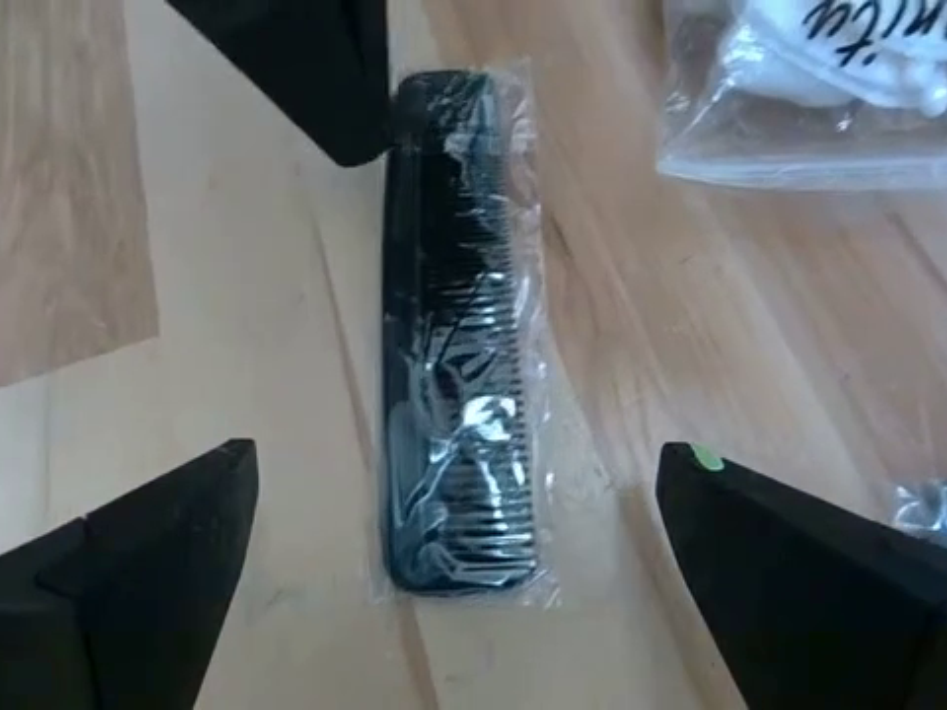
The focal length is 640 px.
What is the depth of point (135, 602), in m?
0.068
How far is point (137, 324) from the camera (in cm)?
15.7
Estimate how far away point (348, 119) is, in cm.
13.2
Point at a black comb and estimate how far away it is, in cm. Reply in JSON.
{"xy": [458, 515], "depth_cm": 12.7}
